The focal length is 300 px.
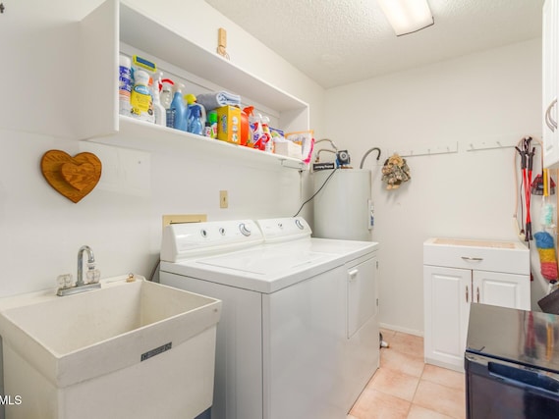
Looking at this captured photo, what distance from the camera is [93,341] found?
3.70 ft

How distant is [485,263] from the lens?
210 cm

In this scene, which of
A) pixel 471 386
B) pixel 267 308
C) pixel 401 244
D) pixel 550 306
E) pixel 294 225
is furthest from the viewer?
pixel 401 244

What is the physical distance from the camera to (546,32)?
4.27 ft

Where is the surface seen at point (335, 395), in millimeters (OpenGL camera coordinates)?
(278, -938, -1535)

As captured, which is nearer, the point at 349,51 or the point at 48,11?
the point at 48,11

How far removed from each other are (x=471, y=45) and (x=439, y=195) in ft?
3.83

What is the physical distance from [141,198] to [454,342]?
226 centimetres

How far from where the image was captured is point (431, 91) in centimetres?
267

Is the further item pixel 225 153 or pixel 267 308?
pixel 225 153

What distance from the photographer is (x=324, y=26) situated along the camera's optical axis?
2.06m

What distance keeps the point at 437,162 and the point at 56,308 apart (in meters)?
2.77

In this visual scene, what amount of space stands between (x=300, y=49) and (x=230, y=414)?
2393 mm

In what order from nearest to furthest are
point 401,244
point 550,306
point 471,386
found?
point 471,386 → point 550,306 → point 401,244

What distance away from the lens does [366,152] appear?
2.92m

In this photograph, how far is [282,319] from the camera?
1143mm

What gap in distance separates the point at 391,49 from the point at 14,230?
103 inches

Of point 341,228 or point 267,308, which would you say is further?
point 341,228

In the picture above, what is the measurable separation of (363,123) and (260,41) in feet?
4.16

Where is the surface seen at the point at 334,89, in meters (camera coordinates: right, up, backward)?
(0.56, 1.23, -3.14)

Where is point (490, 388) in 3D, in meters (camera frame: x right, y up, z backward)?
(0.55, -0.47, -0.82)

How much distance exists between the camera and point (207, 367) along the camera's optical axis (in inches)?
40.2

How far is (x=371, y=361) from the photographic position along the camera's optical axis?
2.06 m
